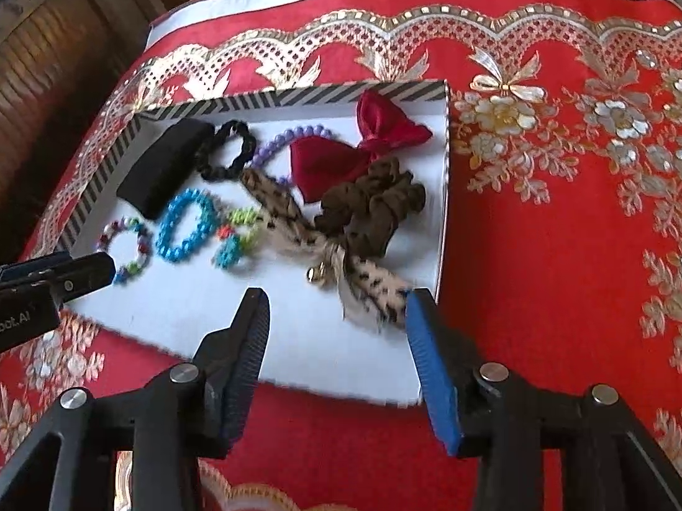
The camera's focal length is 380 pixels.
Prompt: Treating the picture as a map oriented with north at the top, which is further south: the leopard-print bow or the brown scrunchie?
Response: the leopard-print bow

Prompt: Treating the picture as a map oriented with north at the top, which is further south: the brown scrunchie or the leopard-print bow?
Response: the leopard-print bow

